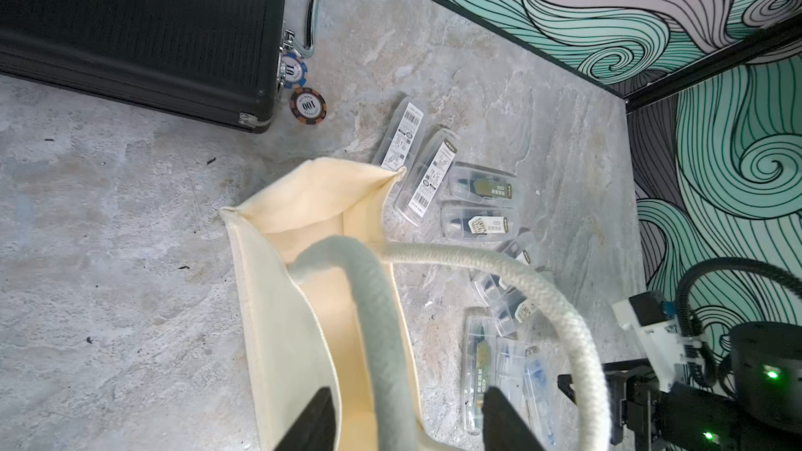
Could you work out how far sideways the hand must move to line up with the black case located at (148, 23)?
20.8 cm left
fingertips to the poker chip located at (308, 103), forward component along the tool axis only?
31.5 cm
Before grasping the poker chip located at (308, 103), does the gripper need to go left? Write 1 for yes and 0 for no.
1
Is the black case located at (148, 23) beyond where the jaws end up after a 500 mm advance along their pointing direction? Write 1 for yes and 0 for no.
0
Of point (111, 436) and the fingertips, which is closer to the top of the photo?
the fingertips
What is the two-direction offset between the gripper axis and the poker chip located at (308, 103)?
11.6 cm left, then 4.0 cm up
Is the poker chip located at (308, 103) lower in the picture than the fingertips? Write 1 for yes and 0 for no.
0
